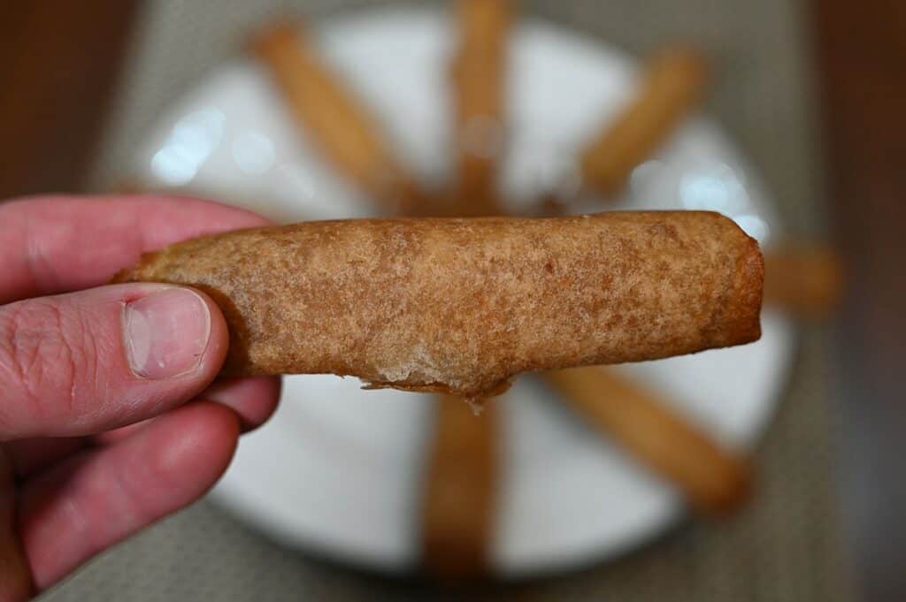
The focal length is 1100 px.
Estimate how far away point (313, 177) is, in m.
0.418
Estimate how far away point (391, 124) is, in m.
0.426
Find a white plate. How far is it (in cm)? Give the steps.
Position in the image: (380, 434)
Edges: (316, 31), (610, 556)
Span in the image = sqrt((610 - 316)^2 + (556 - 31)^2) = 602 px
True span: about 20.5 cm
Depth = focal length * true span / span in the image = 1100 * 20.5 / 602 = 37.5 cm
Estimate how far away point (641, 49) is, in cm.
48.5
